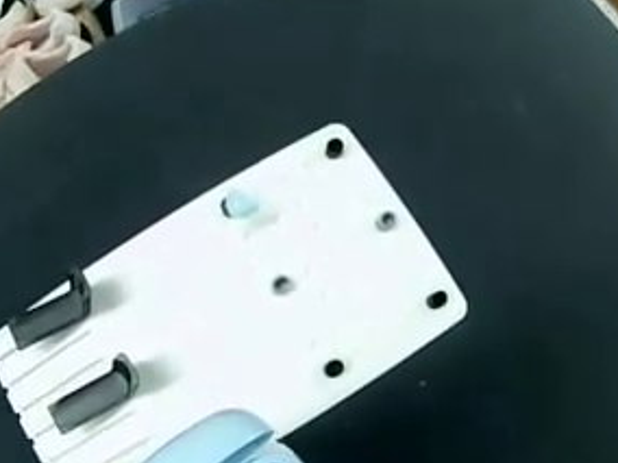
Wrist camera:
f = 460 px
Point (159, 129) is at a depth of 32.1 cm.
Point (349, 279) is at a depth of 28.9 cm.
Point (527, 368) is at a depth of 29.0 cm.
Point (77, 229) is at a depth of 29.5 cm.
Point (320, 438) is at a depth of 26.6 cm.
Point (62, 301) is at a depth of 24.9 cm.
